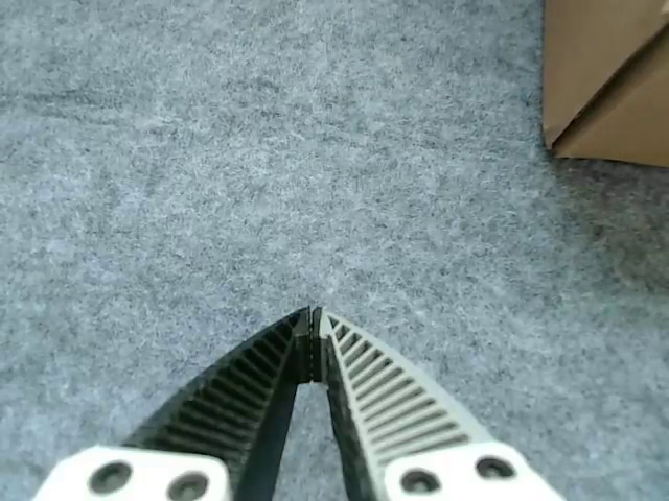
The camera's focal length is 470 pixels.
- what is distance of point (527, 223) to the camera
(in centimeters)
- 14.6 cm.
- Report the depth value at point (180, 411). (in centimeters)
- 9.1 cm.
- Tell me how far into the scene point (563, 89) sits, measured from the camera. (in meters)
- 0.137 m.
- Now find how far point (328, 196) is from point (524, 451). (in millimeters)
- 93 mm.
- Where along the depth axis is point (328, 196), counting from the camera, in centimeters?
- 14.9 cm.
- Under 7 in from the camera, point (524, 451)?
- Yes.
